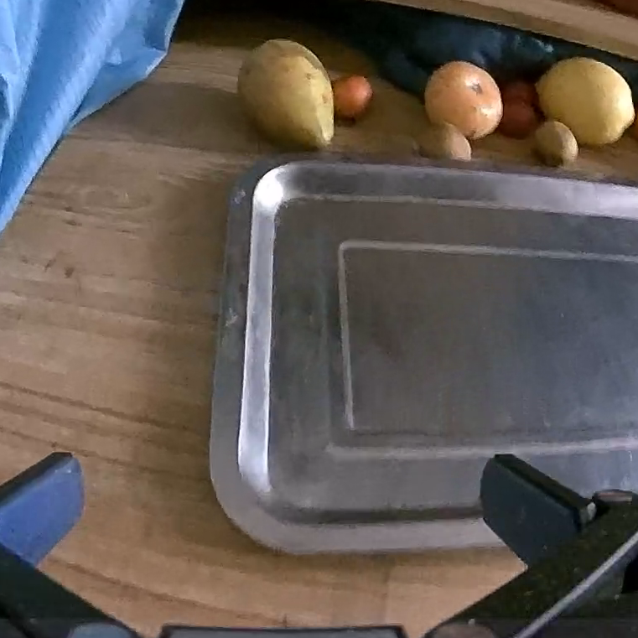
Query: Pushed sideways the short way to the frame's border, which border does the lemon hit, left or right? Format: JSON
Result: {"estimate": "right"}
Query: To pan the camera from the pear toward the orange-pink fruit @ (462,100), which way should it turn, right or left? Format: JSON
Result: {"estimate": "right"}
Query: If the lemon and the orange-pink fruit @ (462,100) were packed into a tray keeping their left-to-right order from the photo, which end would the lemon go in, right or left? Format: JSON
Result: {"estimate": "right"}
